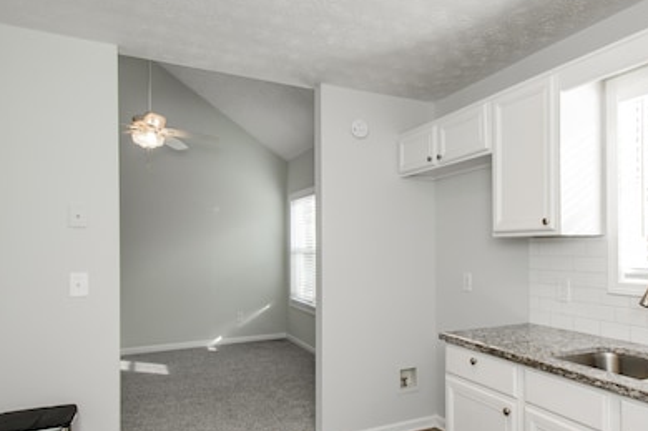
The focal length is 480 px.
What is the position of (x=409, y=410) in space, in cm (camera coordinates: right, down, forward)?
(68, 152, 355)

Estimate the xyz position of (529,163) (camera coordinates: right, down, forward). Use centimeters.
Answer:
(107, -27, 235)

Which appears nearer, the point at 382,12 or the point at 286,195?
the point at 382,12

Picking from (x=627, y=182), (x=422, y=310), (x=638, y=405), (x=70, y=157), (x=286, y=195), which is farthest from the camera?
(x=286, y=195)

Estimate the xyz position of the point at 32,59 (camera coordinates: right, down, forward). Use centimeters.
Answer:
(-152, -82, 293)

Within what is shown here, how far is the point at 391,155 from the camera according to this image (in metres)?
3.66

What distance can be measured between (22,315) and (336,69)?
229 cm

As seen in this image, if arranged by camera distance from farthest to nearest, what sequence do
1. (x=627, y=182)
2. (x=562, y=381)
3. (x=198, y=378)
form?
(x=198, y=378), (x=627, y=182), (x=562, y=381)

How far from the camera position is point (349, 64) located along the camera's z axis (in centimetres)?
315

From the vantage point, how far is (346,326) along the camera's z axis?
11.2 feet

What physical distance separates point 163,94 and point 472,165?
5189 millimetres

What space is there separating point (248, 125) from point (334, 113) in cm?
388

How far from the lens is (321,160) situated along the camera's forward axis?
11.4 ft

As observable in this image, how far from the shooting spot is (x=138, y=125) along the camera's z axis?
4913 millimetres

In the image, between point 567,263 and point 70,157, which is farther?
point 70,157

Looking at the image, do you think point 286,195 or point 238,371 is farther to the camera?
point 286,195

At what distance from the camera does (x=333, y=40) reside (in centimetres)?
282

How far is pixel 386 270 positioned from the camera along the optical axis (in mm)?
3581

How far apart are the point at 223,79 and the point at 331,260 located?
11.7 feet

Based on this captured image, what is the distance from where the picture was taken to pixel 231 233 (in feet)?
23.8

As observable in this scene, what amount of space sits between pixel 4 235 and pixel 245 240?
4.55m

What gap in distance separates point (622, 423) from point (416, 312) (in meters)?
2.17

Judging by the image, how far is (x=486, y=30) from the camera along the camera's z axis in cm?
257
